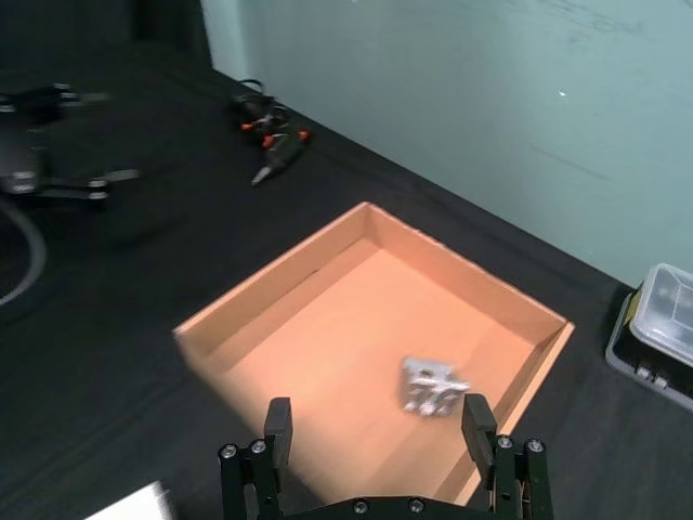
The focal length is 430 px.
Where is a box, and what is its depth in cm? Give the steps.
Location: (318, 329)
Opposite edges: (291, 464), (431, 240)
Apparent size = √((431 − 291)² + (464 − 240)²) = 264 px
True size ≈ 20.7 cm
Depth = focal length × true size / apparent size = 430 × 20.7 / 264 = 33.7 cm
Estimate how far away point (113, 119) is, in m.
0.535
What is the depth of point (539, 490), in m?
0.119
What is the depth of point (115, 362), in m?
0.306
